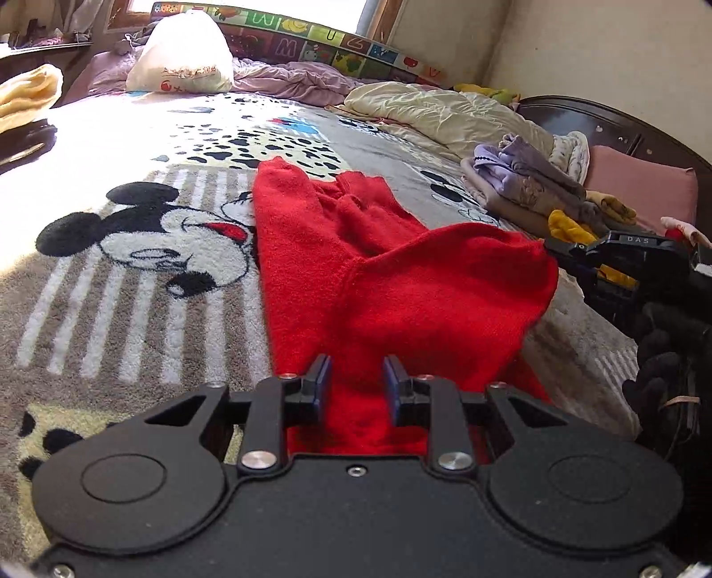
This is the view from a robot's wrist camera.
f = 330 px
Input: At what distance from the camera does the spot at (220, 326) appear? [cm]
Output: 17.8
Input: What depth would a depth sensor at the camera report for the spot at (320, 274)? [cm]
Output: 21.0
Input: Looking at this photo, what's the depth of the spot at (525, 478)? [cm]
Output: 5.1
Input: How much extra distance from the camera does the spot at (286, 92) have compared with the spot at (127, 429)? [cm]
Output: 109.7
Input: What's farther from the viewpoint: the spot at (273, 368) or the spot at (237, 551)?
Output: spot at (273, 368)
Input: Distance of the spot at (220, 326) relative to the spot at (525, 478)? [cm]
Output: 17.0
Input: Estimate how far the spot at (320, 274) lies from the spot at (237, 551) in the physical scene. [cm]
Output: 18.0
